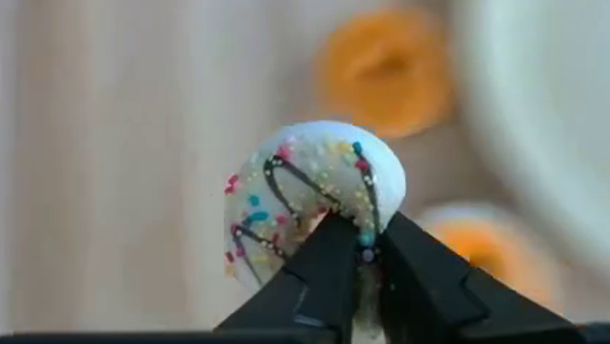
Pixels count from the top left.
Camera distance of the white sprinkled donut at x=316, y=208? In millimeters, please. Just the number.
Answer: 99
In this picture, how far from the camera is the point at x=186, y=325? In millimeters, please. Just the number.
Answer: 177
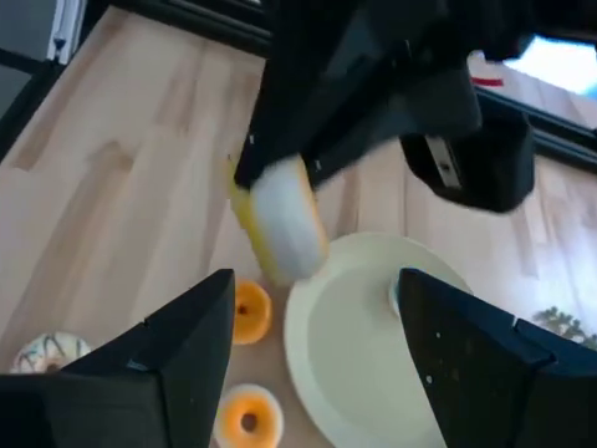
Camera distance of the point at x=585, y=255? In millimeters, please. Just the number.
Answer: 493
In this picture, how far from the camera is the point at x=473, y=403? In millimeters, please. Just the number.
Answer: 74
